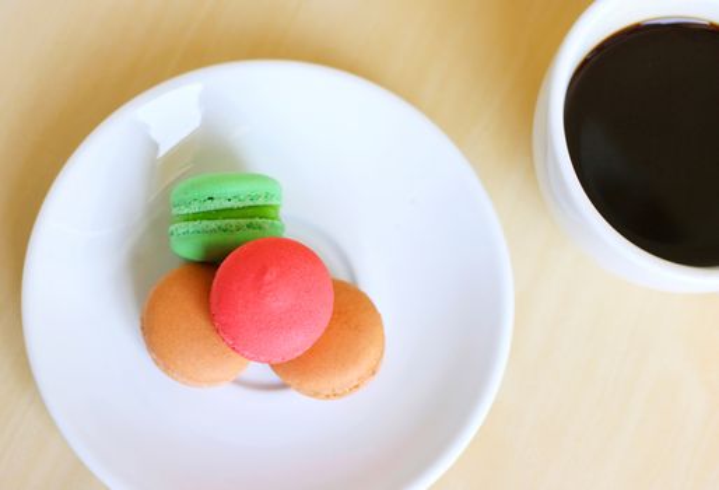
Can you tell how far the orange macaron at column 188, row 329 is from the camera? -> I'd estimate 42.4 centimetres.
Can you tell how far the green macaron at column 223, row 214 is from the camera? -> I'd estimate 43.5 centimetres.
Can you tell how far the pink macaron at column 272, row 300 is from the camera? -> I'd estimate 40.6 centimetres.
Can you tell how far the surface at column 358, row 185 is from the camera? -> I'd estimate 46.1 centimetres.
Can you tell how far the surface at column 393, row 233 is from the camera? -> I'd estimate 46.1 centimetres.
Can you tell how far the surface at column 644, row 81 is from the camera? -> I'd estimate 44.1 centimetres.
